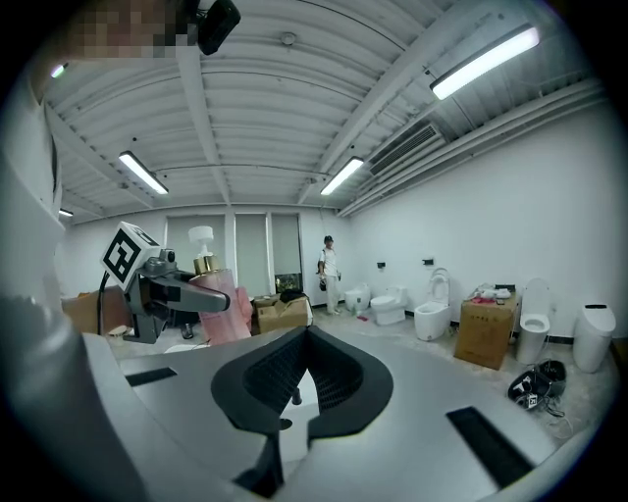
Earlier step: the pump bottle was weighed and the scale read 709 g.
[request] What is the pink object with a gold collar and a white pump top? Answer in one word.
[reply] Bottle
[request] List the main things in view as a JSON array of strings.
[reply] ["toilets", "cardboard boxes", "pink pump bottle", "person", "ceiling lights", "black and white marker cube", "gripper"]
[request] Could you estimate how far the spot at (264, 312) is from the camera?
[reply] About 2.3 m.
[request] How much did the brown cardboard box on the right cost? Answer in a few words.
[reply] Can't tell from the photo
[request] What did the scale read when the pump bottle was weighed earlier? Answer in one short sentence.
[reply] The scale read 709 g.
